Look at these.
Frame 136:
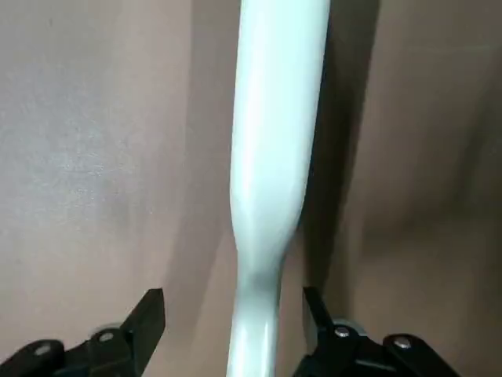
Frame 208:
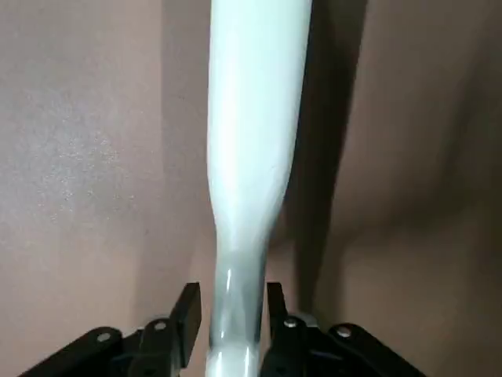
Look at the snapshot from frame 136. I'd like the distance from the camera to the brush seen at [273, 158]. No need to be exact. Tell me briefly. Estimated at 6 inches.
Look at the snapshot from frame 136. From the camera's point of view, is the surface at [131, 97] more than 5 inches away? Yep
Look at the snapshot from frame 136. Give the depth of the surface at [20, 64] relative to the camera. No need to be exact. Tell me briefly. Approximately 8 inches.
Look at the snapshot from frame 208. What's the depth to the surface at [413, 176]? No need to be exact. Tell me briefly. Roughly 7 inches from the viewpoint.
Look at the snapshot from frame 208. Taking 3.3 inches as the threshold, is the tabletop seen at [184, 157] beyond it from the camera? Yep
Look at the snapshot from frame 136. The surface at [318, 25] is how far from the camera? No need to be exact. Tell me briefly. Looks like 5 inches.
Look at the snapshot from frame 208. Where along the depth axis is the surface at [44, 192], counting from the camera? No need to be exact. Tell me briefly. 8 inches or so.
